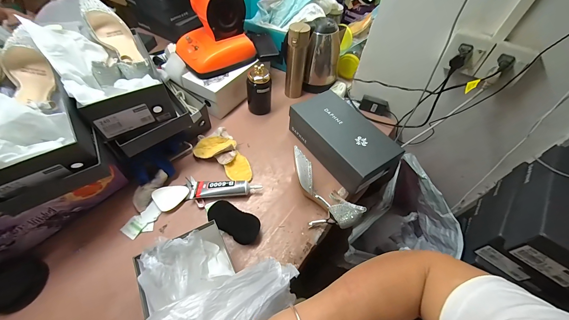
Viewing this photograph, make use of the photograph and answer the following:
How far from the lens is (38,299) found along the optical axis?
0.473m

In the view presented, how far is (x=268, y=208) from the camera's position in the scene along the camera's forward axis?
614 mm

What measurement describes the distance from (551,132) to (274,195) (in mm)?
747

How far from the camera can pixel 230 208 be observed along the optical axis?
22.55 inches

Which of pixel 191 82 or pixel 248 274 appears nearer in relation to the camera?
pixel 248 274

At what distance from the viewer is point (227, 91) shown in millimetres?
766

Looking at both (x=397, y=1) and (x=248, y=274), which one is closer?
(x=248, y=274)

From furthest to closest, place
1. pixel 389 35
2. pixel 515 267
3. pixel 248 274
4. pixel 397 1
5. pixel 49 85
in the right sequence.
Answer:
pixel 389 35 → pixel 397 1 → pixel 515 267 → pixel 49 85 → pixel 248 274

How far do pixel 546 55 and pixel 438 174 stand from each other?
0.469 m

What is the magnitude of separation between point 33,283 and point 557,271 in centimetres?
101.8

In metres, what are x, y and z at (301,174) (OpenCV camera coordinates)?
(0.042, 0.035, 0.596)

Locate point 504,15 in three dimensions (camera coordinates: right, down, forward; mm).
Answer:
(486, -318, 532)

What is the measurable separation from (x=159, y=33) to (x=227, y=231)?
3.253 feet

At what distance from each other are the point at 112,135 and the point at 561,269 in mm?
925

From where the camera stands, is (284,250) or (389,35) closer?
(284,250)

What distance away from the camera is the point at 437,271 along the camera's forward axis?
0.923ft

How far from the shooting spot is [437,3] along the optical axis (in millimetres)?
557

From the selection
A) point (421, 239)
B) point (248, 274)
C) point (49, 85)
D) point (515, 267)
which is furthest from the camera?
point (421, 239)

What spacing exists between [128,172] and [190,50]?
39.8 cm

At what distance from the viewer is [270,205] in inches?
24.39

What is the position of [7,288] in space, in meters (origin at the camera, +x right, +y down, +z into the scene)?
(-0.524, 0.243, 0.456)

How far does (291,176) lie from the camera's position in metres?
0.667

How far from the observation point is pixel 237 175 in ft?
2.141
